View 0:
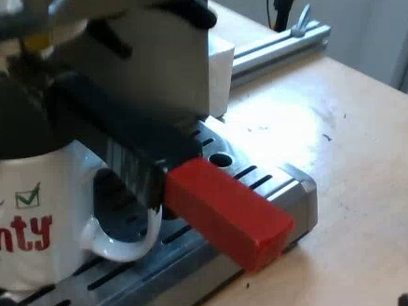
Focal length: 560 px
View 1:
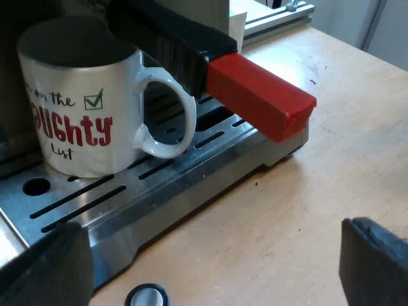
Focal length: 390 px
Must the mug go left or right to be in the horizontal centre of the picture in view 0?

right

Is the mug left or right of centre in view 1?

left

